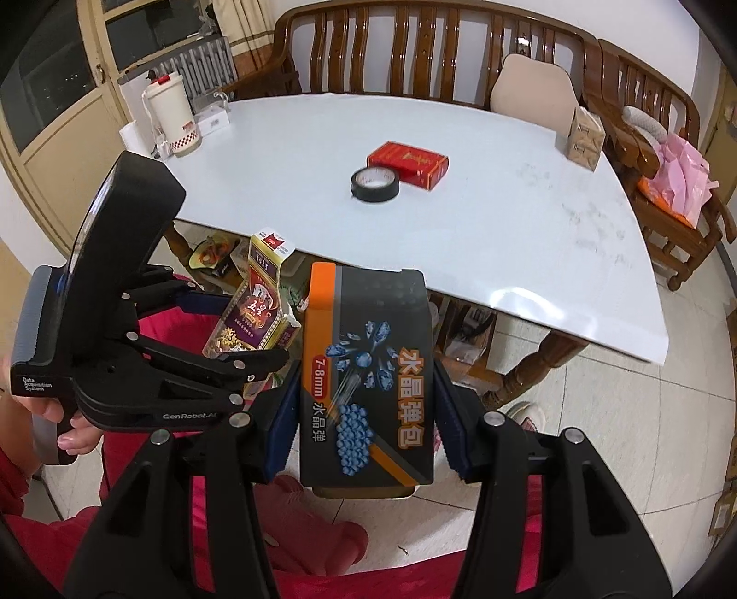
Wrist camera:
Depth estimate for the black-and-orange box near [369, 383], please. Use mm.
99 millimetres
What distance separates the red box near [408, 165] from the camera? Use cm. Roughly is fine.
30 centimetres
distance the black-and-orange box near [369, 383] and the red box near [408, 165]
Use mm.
274 millimetres
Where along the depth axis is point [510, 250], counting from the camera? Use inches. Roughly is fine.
10 inches
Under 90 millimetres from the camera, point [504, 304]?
No
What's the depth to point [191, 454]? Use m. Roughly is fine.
0.06 metres
